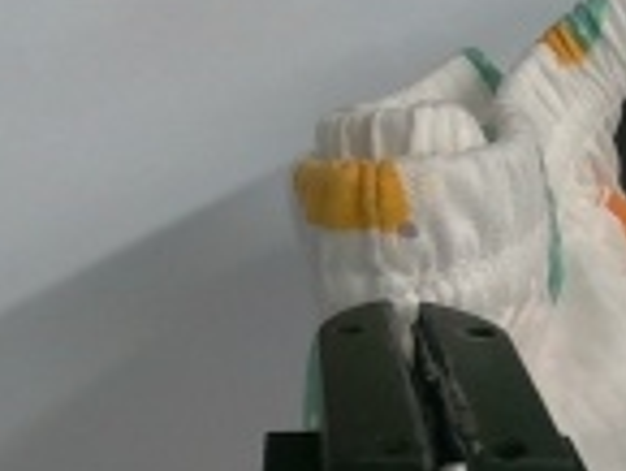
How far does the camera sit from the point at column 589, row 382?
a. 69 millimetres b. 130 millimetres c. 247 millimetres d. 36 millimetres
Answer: b
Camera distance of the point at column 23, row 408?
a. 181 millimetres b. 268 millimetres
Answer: a
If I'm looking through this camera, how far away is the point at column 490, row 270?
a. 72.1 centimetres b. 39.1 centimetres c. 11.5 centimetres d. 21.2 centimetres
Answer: c
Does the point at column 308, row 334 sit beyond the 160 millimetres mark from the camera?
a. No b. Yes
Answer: b
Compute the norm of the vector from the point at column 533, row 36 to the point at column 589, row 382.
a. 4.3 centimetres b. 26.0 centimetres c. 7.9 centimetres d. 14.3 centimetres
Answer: b
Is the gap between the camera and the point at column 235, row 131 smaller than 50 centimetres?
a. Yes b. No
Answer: a
